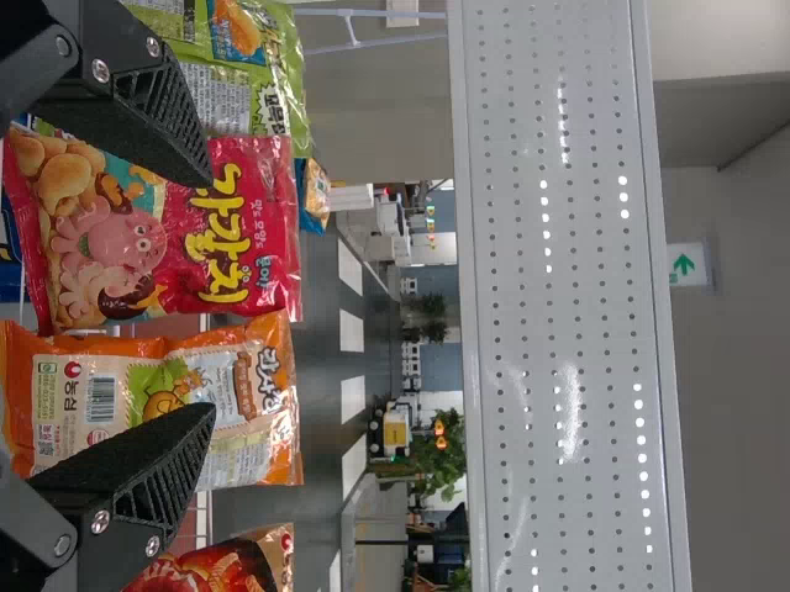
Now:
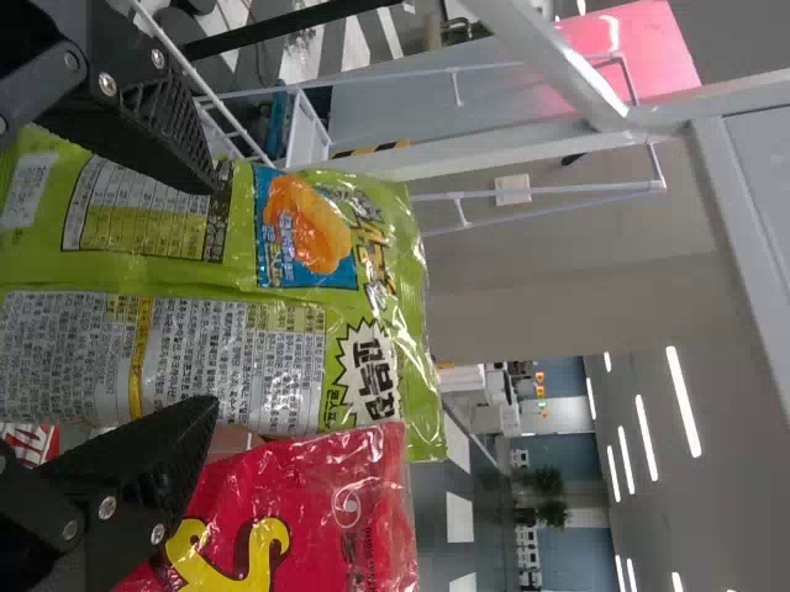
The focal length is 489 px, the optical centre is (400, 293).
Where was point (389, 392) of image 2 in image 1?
[282, 122]
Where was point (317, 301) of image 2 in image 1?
[245, 69]
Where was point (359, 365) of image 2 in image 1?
[268, 106]
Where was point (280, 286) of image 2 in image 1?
[225, 59]
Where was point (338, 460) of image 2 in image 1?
[260, 146]
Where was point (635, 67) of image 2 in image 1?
out of view
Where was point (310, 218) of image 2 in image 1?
[237, 23]
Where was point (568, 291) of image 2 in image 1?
[444, 117]
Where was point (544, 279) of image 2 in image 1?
[424, 104]
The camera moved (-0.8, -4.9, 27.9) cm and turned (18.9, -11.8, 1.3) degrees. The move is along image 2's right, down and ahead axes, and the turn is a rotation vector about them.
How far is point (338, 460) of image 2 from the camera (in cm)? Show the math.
Match in image 1: (260, 146)
Lens distortion: small
Without the rotation = (260, 146) rotated by (-18.9, 11.8, -1.3) degrees = (367, 316)
Parallax in y = 316 − 460 = -144 px
Pixels from centre = 316 − 293 = 23 px
Depth = (focal length × move down − pixels from centre × move ahead) / parallax = (489 × (-4.9) − 23 × 27.9) / (-144) = (-2396.1 − 641.7) / (-144) = -3037.8 / (-144) = 21.1 cm
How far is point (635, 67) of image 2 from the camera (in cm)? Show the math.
Match in image 1: out of view, so can't triangulate
Depth by eye ≈ 185.4 cm
